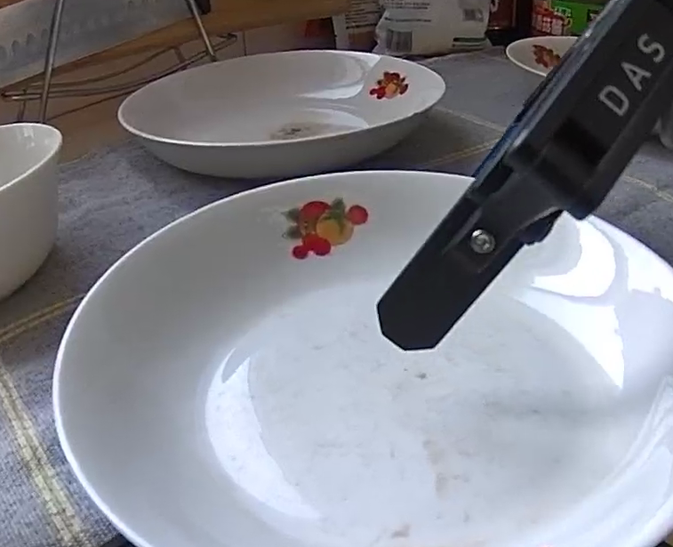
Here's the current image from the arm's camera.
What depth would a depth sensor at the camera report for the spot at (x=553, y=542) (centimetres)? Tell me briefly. About 12.9 cm.
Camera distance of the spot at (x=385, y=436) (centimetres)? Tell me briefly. Somewhere near 16.8 cm.
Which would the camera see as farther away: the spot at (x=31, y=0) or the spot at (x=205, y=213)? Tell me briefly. That's the spot at (x=31, y=0).
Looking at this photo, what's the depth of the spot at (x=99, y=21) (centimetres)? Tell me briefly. 38.2 cm from the camera.
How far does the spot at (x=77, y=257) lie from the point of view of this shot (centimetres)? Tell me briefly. It's roughly 27.4 cm from the lens.
